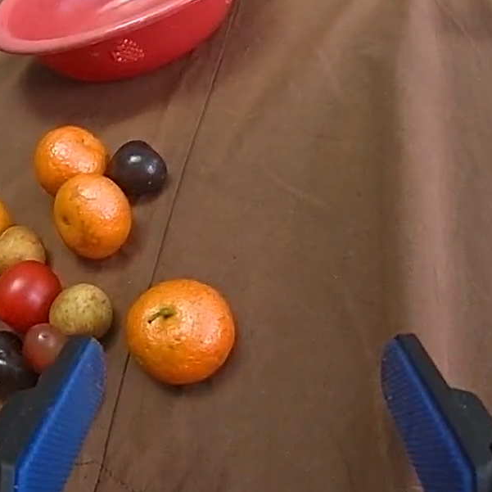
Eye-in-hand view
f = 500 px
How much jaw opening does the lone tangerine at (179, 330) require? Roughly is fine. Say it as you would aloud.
Four centimetres.

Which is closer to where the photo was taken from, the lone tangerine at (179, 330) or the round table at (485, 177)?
The lone tangerine.

